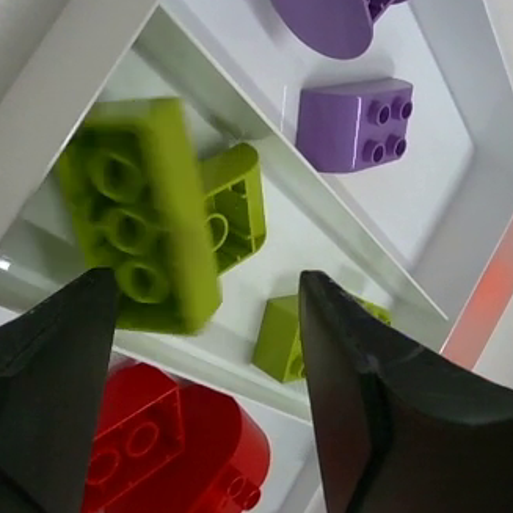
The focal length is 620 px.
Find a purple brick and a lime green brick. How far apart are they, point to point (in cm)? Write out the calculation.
Purple brick: pixel (352, 124), depth ≈ 23.6 cm
Lime green brick: pixel (126, 171), depth ≈ 15.1 cm
Offset in the image plane ≈ 7.5 cm
Depth offset = 23.6 − 15.1 = 8.5 cm
Total distance = √(offset in the image plane² + depth offset²) = √(7.5² + 8.5²) = 11.3 cm
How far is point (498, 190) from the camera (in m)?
0.35
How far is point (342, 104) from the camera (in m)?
0.23
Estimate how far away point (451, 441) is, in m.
0.05
